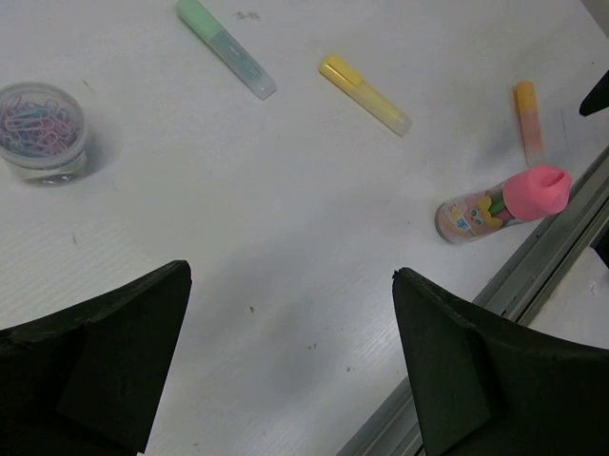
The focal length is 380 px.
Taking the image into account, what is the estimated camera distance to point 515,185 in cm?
30.8

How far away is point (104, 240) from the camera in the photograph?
0.961 feet

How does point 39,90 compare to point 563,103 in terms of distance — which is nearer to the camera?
point 39,90

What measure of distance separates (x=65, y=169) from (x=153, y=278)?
0.204 meters

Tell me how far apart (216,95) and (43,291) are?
22.0 centimetres

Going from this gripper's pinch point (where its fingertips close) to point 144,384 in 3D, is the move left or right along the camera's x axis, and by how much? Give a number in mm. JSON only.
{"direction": "left", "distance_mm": 42}

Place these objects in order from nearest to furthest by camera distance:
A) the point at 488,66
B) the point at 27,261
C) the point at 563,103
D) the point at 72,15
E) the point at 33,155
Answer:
the point at 33,155 < the point at 27,261 < the point at 72,15 < the point at 488,66 < the point at 563,103

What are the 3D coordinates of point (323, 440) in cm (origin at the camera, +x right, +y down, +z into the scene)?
(1.6, 17.7, 31.4)

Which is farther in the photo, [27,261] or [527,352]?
[27,261]

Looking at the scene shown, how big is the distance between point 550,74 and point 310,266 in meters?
0.478

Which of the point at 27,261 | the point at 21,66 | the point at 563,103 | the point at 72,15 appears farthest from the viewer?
the point at 563,103

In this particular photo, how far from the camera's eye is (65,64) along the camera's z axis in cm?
31.4

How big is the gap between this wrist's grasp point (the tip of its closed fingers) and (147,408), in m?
0.067

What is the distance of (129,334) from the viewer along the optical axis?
0.101m

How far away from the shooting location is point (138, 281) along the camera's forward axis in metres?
0.119

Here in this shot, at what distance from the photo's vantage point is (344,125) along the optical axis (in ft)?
1.296

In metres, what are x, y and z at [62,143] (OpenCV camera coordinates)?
(-0.171, -0.062, 0.261)

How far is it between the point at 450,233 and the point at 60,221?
35.5cm

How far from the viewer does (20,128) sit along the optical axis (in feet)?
0.828

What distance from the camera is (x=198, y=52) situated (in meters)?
0.358

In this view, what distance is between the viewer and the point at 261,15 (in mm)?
393

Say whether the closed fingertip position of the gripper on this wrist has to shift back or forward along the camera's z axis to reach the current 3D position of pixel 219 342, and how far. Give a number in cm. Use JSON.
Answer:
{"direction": "forward", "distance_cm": 15.5}

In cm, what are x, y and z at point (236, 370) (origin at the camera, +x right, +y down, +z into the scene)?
(-5.6, 11.4, 30.4)

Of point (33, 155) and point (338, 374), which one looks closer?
point (33, 155)

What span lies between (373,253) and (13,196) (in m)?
0.306

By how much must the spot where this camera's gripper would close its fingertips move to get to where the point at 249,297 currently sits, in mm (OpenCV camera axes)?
(-41, 40, 172)

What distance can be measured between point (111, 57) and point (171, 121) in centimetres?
7.7
